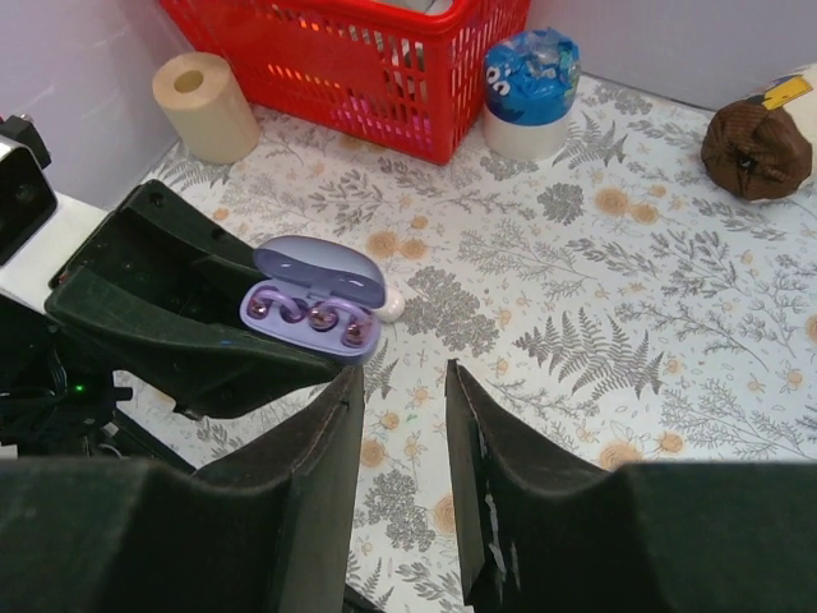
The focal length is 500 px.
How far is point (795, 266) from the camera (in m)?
0.553
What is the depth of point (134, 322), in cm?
21.3
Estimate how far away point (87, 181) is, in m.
0.711
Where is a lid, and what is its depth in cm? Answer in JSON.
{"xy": [324, 267], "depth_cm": 21.0}
